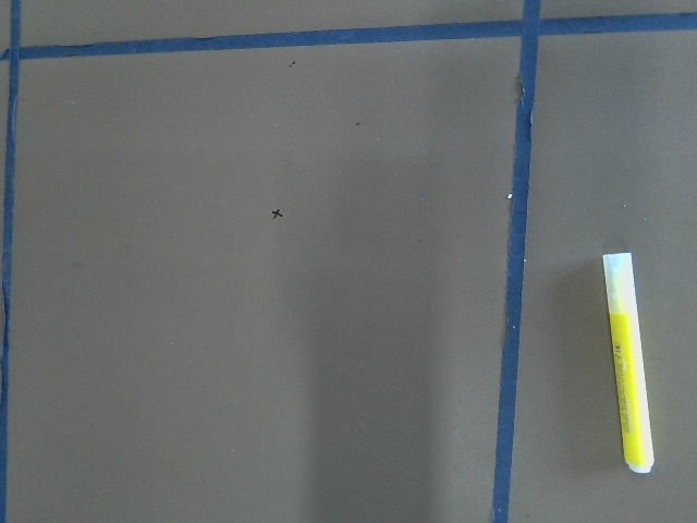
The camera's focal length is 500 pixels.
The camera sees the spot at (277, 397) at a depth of 36.4 centimeters.
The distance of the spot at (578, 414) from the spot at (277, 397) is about 20.3 centimeters.
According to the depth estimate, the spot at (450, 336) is 33.6 centimeters from the camera.
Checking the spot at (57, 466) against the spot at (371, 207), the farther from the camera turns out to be the spot at (57, 466).
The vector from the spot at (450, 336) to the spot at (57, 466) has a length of 33.5 centimeters.
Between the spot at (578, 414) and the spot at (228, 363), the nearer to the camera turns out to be the spot at (578, 414).
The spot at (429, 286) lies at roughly 33.9 centimeters from the camera.
